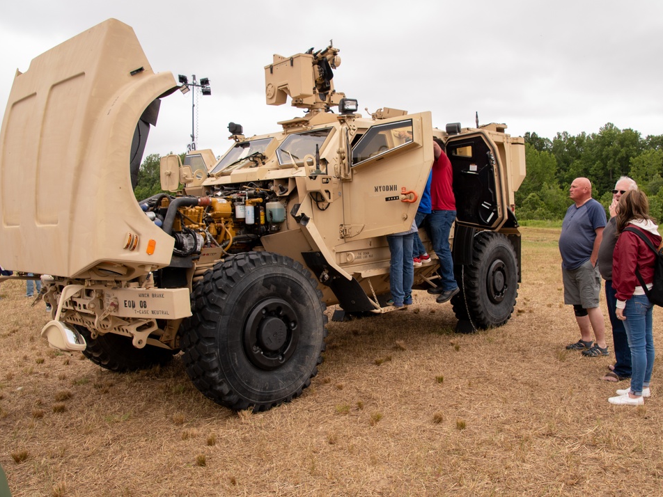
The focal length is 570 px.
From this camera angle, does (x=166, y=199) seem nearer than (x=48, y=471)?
No

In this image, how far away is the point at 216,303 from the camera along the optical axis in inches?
174

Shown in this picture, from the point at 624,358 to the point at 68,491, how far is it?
4641mm

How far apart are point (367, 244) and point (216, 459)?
2.96 meters

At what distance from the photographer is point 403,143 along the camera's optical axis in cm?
567

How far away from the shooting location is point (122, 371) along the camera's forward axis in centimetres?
604

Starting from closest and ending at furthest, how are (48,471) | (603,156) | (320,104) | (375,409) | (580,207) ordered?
1. (48,471)
2. (375,409)
3. (580,207)
4. (320,104)
5. (603,156)

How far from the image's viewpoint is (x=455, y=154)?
288 inches

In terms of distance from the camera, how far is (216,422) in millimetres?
4593

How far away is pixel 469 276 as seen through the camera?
7.23 m

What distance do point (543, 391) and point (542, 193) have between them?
54.1 m

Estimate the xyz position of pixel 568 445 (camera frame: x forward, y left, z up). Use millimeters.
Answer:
(3931, -1633, -1355)

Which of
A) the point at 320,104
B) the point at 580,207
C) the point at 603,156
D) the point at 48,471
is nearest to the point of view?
the point at 48,471

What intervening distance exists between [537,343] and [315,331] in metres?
3.04

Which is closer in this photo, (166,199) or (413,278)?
(166,199)

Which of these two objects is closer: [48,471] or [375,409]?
[48,471]

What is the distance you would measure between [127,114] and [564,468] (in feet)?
12.2

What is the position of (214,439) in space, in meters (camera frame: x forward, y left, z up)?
(4.21, 0.86, -1.40)

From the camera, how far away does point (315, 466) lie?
3759 millimetres

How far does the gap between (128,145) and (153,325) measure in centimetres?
136

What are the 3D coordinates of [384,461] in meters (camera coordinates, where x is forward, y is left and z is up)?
(3.83, -0.36, -1.42)

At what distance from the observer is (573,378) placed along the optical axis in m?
5.38

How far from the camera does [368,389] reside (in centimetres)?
532
